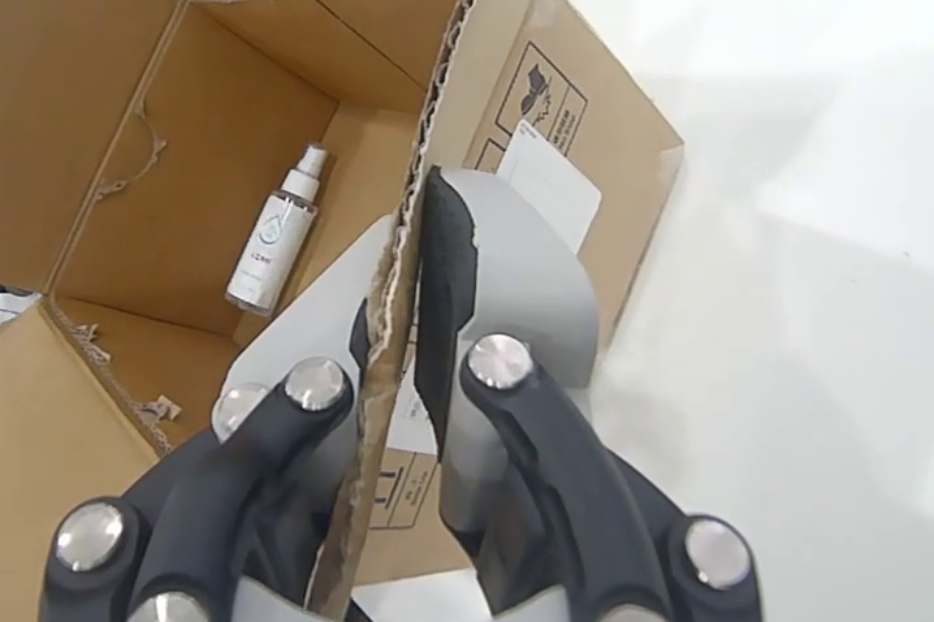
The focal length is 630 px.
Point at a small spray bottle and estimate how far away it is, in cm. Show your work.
Position in the image: (290, 208)
Endpoints: (244, 309), (319, 146)
Size in pixels = √((319 − 244)² + (309 − 146)²) = 179 px
Real size ≈ 13.1 cm
Distance from the camera = focal length × real size / size in pixels = 630 × 13.1 / 179 = 46.1 cm
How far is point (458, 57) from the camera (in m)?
0.117
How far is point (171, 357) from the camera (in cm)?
39.3
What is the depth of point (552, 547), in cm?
7.1
